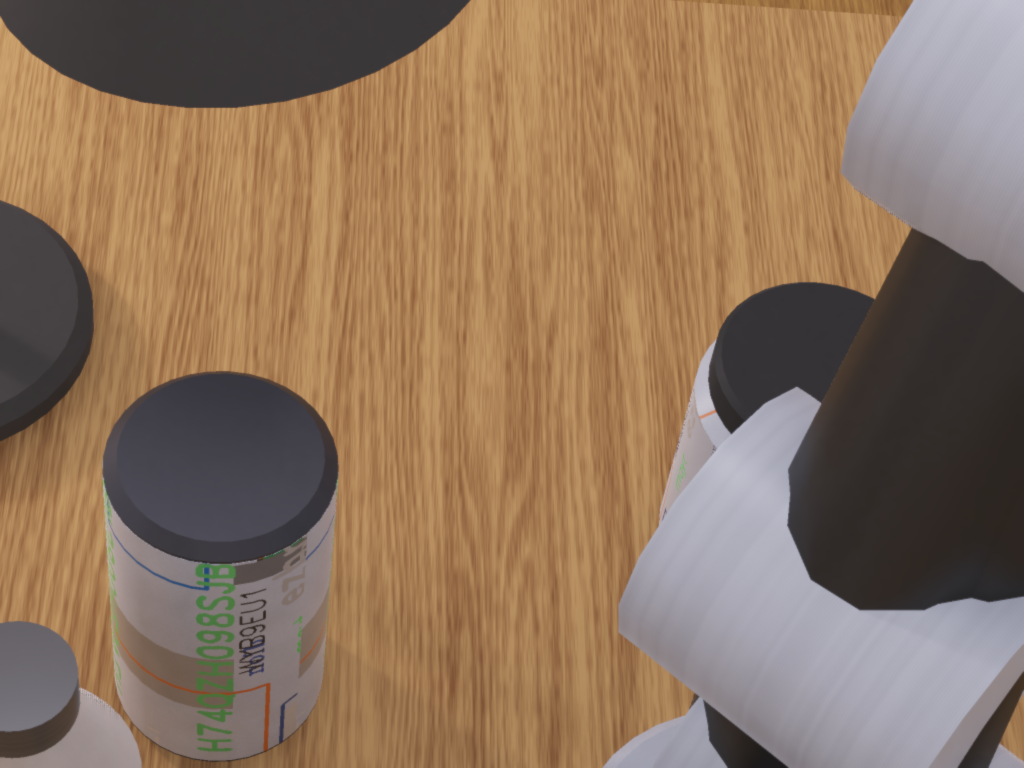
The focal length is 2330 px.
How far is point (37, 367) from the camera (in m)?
0.795
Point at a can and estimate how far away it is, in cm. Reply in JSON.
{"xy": [219, 562], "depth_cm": 63.8}
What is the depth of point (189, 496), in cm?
64.5
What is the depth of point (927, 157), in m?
0.484
